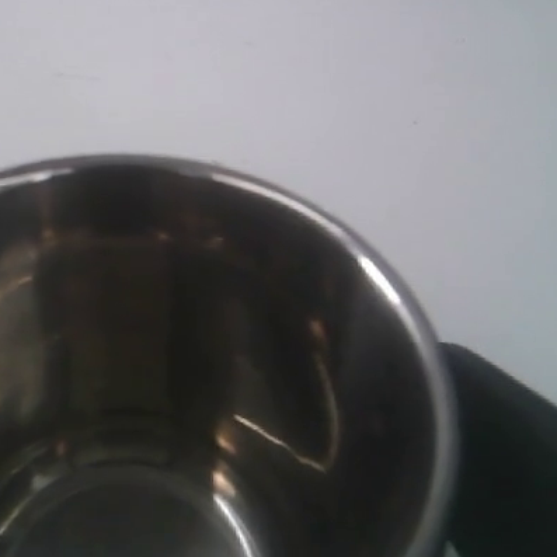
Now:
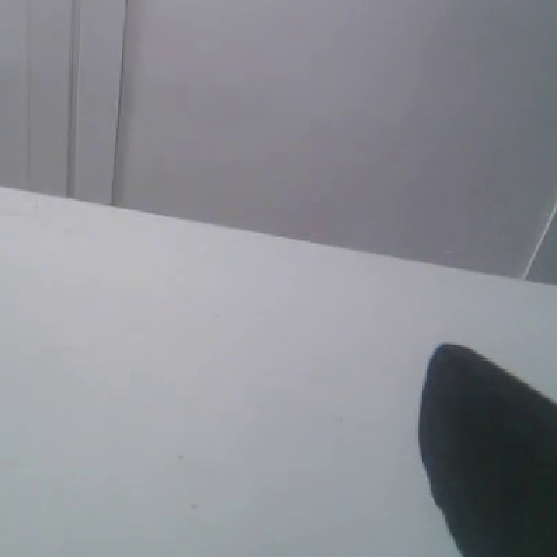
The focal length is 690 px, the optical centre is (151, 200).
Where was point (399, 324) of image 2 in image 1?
[477, 44]
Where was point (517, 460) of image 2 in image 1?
on the gripper
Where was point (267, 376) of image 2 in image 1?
[318, 96]
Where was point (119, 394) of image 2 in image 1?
[137, 118]
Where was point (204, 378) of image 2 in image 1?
[240, 100]
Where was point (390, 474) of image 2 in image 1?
[483, 177]
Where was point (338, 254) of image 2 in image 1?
out of view
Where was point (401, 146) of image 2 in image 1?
out of view
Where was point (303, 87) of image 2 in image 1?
out of view
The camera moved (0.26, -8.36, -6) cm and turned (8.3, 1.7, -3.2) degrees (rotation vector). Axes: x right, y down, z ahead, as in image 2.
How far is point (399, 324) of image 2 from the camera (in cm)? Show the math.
Match in image 1: (477, 44)
Lens distortion: small
Without the rotation = (477, 44) rotated by (-8.3, -1.7, 3.2) degrees = (451, 165)
Shift in y = 165 - 324 = -159 px
Pixels from centre = 165 - 200 = -35 px
Depth = (focal length · move down - pixels from centre · move ahead) / shift = (690 · (-8.36) - (-35) · (-6)) / (-159) = (-5768.4 - 210) / (-159) = -5978.4 / (-159) = 37.6 cm
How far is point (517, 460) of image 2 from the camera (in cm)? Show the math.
Match in image 1: it moves with the camera, so can't triangulate
Estimated depth ≈ 9.4 cm
